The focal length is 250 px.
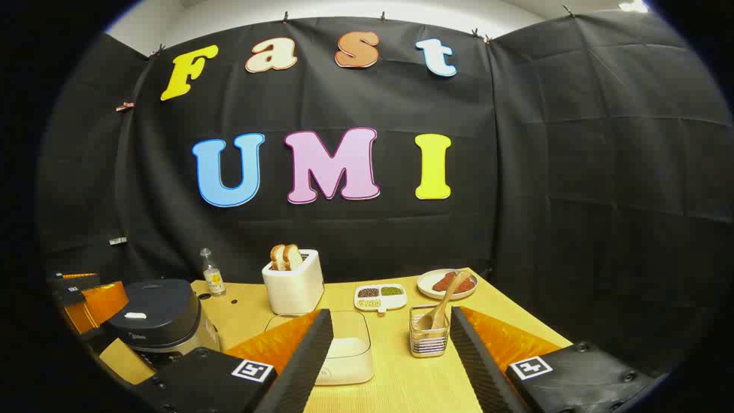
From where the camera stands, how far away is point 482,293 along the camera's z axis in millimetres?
625

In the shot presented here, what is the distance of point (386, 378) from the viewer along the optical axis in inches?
13.19

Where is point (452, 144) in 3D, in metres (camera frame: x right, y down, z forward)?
(0.385, -0.325, 1.013)

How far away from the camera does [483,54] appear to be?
3.669 feet

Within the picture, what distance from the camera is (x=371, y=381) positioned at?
32.7 cm

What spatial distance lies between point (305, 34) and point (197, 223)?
3.457 feet

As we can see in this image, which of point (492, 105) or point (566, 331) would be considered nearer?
point (566, 331)

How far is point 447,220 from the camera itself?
999mm

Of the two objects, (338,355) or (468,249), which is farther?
(468,249)

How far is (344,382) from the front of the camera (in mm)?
302

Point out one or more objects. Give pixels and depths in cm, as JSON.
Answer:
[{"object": "chopstick holder", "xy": [429, 340], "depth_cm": 37.6}]

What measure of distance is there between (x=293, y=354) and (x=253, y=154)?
901 millimetres

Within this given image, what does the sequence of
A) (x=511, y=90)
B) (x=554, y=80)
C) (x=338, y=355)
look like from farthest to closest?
1. (x=511, y=90)
2. (x=554, y=80)
3. (x=338, y=355)

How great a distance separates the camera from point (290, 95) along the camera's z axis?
0.844 m

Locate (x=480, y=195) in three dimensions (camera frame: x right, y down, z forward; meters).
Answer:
(0.539, -0.056, 1.049)

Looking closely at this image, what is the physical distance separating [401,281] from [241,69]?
121.6cm

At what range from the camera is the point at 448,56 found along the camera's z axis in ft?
3.412

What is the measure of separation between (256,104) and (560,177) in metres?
1.329
